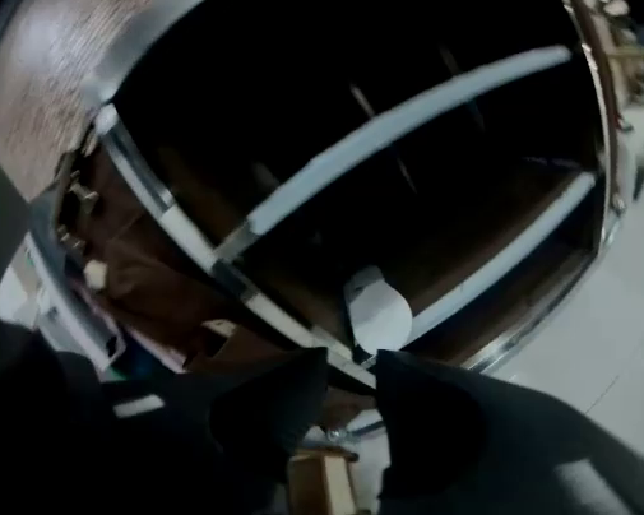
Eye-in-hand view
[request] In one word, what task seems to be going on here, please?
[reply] Organizing
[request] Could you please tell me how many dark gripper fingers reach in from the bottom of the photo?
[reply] Two fingers
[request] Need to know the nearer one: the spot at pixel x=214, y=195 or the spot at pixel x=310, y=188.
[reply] the spot at pixel x=310, y=188
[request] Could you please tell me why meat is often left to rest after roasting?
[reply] Resting helps the meat keep more of its juices when it is sliced.
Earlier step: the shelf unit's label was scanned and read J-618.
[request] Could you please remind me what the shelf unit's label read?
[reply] It read J-618
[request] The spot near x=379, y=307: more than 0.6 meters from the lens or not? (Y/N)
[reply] N
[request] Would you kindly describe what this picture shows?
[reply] A blurry wide-angle view shows a dark shelving unit with pale edges, a white rounded object near the gripper's tips, and some brown material to the left.
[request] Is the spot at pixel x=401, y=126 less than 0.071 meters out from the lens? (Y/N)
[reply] N
